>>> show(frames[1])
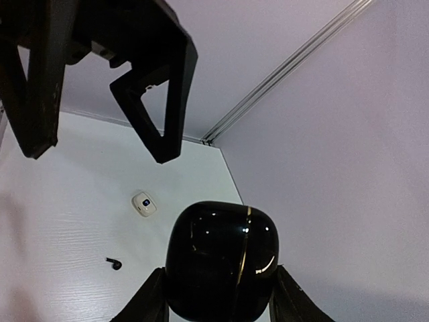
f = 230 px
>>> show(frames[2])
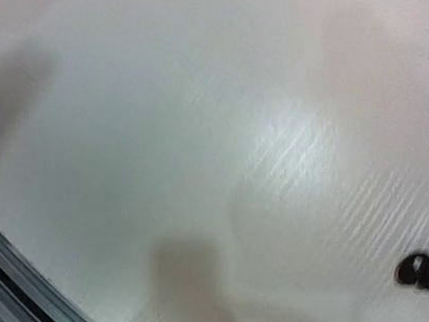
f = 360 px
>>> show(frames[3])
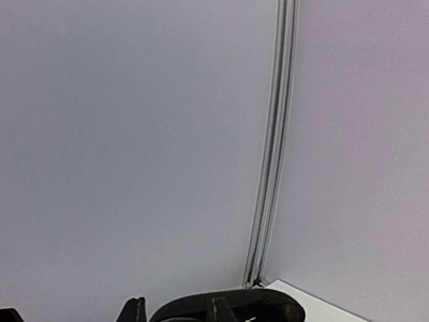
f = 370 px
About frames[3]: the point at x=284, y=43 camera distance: 0.69 m.
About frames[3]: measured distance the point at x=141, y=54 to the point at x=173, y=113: 0.11 m.
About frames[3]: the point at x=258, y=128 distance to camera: 0.72 m.
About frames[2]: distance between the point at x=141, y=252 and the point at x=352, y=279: 0.13 m.
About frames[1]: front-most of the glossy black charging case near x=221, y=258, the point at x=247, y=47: The glossy black charging case near x=221, y=258.
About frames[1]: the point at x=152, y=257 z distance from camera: 0.43 m.
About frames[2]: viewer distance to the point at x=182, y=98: 0.21 m.
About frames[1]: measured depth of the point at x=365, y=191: 0.50 m.
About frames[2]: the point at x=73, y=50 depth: 0.22 m.
